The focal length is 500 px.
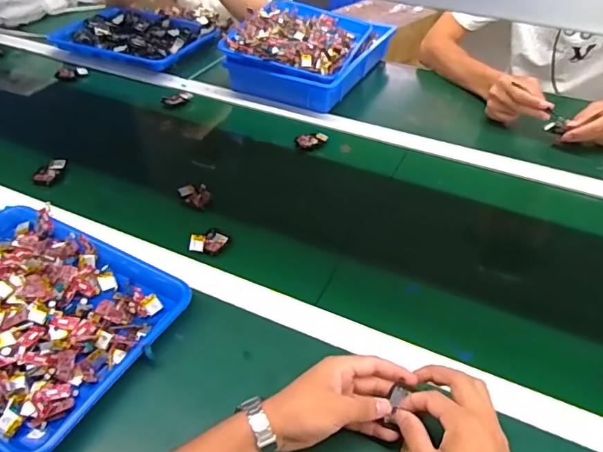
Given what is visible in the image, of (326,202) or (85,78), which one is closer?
(85,78)

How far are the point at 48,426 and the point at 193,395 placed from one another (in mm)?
139

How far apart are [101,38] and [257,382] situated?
889 millimetres

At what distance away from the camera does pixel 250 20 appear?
1.01m

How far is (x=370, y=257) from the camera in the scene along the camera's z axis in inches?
54.56

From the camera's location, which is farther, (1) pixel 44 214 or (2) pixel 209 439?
(1) pixel 44 214

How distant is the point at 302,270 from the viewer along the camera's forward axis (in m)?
0.64

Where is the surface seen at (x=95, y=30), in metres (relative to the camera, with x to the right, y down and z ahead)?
(-0.452, -0.430, 1.106)

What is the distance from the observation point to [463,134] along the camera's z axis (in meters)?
0.94

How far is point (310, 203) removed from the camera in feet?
4.37

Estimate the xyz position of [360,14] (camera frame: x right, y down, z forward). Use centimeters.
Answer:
(28.7, -102.6, 244.8)

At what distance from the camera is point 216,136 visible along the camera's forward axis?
1.46 m

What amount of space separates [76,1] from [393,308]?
3.931ft

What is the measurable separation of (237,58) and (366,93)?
0.29 meters

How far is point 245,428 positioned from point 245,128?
703 mm

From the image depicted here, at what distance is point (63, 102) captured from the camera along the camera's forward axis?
1.53m

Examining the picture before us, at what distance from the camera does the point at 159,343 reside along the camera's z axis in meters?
0.54

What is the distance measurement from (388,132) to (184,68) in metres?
0.49

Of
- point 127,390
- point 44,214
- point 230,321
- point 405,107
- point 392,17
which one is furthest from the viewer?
point 392,17

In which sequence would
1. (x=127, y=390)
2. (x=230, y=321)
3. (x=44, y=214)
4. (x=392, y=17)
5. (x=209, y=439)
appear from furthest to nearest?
1. (x=392, y=17)
2. (x=44, y=214)
3. (x=230, y=321)
4. (x=127, y=390)
5. (x=209, y=439)

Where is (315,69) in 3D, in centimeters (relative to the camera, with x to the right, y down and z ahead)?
(2.6, -28.5, 91.9)

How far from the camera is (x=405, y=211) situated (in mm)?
1355

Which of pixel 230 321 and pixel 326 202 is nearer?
pixel 230 321
